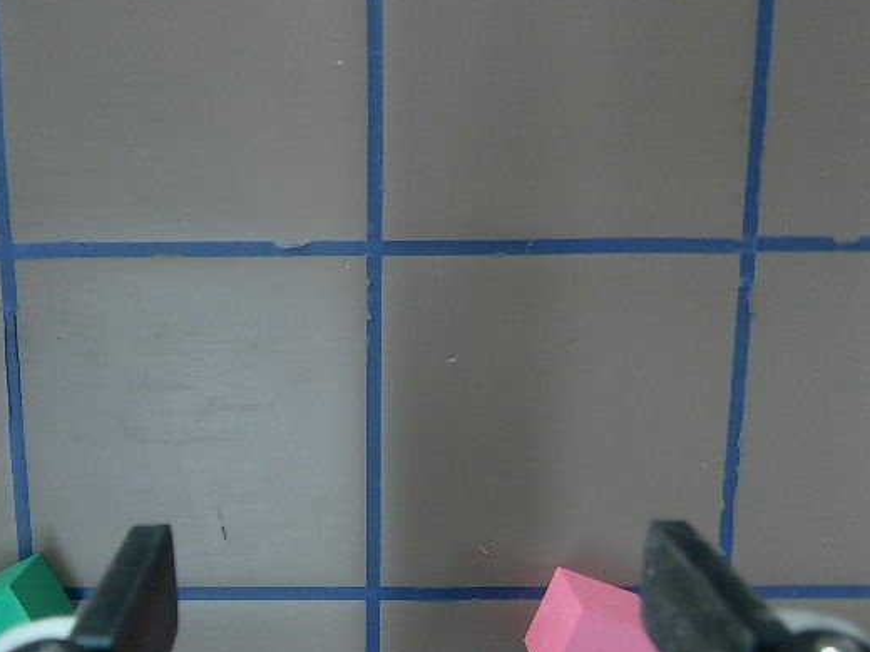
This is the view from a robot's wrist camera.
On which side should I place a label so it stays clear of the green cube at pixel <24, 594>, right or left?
right

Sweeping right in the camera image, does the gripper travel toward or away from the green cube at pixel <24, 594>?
away from

